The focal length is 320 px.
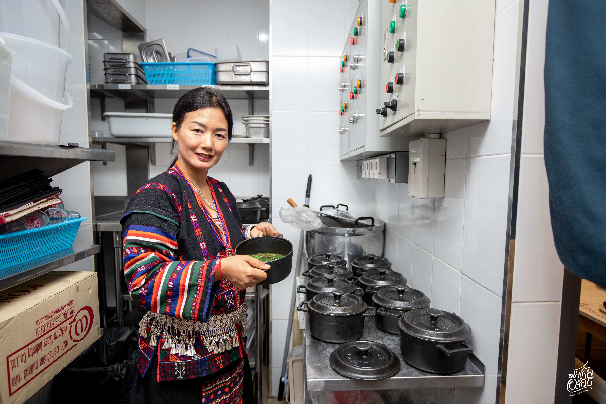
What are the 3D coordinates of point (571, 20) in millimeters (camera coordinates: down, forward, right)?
(-308, 539, 456)

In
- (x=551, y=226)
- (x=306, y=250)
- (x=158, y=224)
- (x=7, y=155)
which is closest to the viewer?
(x=551, y=226)

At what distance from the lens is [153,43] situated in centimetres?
238

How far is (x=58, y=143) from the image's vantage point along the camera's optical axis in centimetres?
115

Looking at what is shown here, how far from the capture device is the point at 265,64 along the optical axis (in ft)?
7.15

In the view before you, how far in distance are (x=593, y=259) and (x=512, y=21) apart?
596 millimetres

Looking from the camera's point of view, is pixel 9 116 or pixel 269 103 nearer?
pixel 9 116

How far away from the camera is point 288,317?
2.20m

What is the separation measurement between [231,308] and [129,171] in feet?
6.80

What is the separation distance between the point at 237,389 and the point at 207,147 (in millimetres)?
885

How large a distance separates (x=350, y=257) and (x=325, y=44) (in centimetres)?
142

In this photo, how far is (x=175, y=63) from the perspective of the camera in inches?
87.0

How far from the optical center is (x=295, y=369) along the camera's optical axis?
1.72 metres

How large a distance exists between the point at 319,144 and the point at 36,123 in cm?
153

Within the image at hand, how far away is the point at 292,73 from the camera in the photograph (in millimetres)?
2146

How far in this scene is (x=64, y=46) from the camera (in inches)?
50.3

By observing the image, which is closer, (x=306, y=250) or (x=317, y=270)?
(x=317, y=270)

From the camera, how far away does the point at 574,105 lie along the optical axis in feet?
1.73

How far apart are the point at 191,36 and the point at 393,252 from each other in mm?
2407

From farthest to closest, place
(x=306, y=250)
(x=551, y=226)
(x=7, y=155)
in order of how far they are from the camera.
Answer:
(x=306, y=250) > (x=7, y=155) > (x=551, y=226)

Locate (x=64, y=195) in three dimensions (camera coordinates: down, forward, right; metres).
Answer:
(-0.04, 1.86, -1.39)

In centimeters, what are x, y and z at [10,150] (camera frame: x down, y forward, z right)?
(-15, 90, -83)
